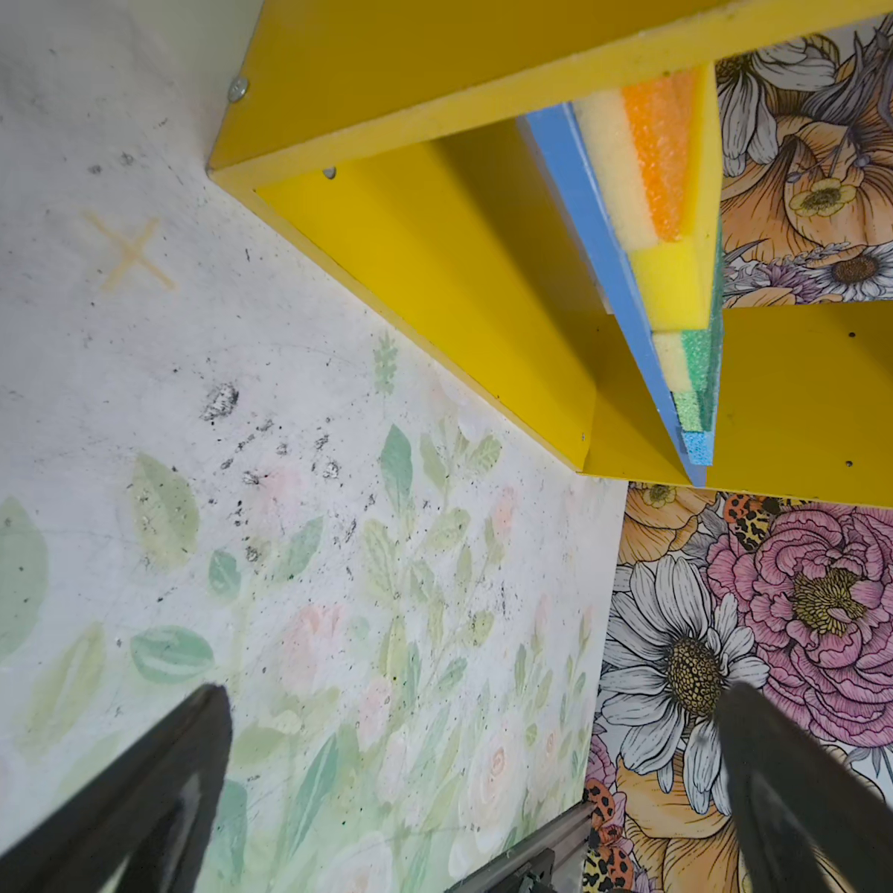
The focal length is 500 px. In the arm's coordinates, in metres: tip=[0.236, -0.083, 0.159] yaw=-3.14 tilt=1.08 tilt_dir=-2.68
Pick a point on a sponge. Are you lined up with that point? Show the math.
Sponge: pixel (647, 125)
Where the gripper would land if lowered straight down: (86, 574)
Error right in the picture ≈ 0.071 m
Error up in the picture ≈ 0.127 m
Picture right, in the arm's axes = (cos(yaw), sin(yaw)) = (cos(-3.14), sin(-3.14)) = (-1.000, -0.002)
Picture up, in the arm's axes = (-sin(yaw), cos(yaw)) = (0.002, -1.000)
Move = error right * picture right + error up * picture up = 0.071 * (-1.000, -0.002) + 0.127 * (0.002, -1.000) = (-0.071, -0.127) m
Target = tip + move = (0.236, -0.083) + (-0.071, -0.127) = (0.165, -0.210) m
Distance to move = sqrt((-0.071)^2 + (-0.127)^2) = 0.145 m
Lined up (within 0.02 m)? 0.145 >= 0.02, so no
